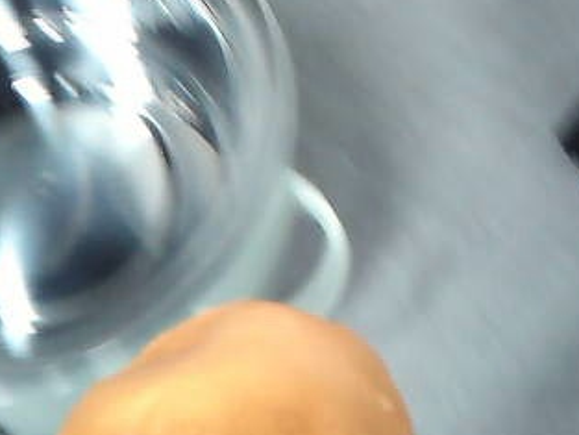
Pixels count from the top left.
### Measure point (x=265, y=297) to point (x=394, y=130), straight line. Give it in mm.
about 192 mm

### how far between point (x=193, y=102) and point (x=522, y=204)
Give it in mm.
about 190 mm

### What's the range from the camera to point (x=394, y=130), in mm?
about 488 mm

